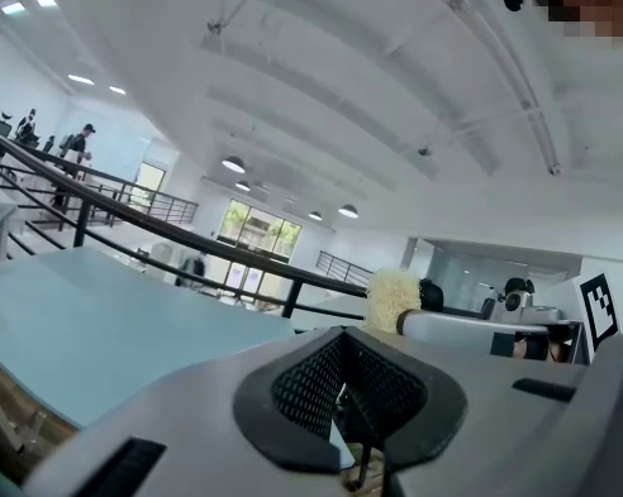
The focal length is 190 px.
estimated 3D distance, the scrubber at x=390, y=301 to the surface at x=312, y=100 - 4.15 meters.
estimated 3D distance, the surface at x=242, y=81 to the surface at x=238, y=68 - 0.32 meters.
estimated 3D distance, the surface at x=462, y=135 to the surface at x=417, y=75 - 1.26 meters.
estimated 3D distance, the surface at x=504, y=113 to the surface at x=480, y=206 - 1.82 meters.
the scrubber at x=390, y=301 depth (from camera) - 0.13 meters.
